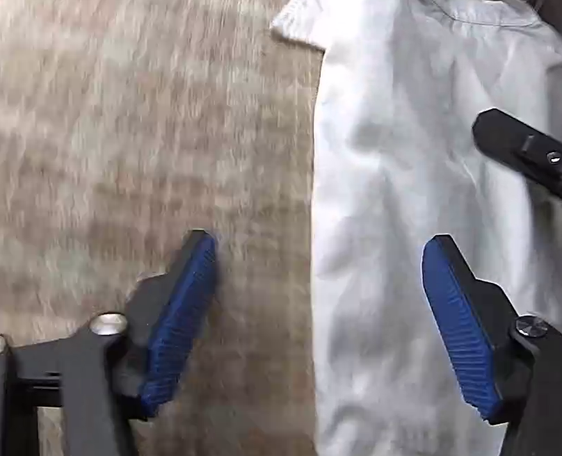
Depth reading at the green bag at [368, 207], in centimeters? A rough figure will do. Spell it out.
Not in the image

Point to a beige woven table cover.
[1, 110]

